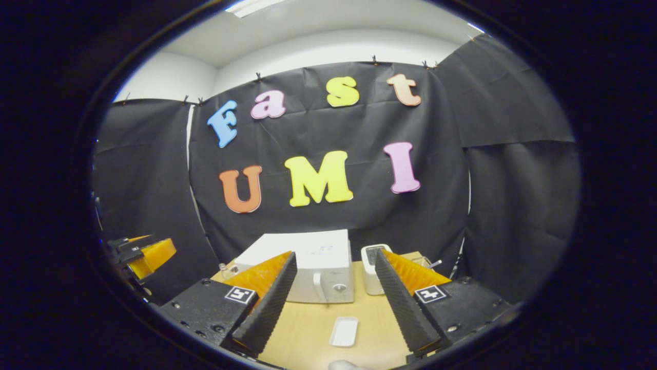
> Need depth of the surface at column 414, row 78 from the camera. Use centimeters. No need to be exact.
roughly 83 cm
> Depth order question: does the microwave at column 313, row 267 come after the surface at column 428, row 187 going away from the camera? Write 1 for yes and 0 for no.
0
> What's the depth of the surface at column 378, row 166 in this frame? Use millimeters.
roughly 906 mm
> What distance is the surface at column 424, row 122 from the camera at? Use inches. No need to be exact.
roughly 33 in
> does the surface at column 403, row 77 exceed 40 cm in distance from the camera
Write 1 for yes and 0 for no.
1
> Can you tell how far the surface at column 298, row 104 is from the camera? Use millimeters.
roughly 909 mm
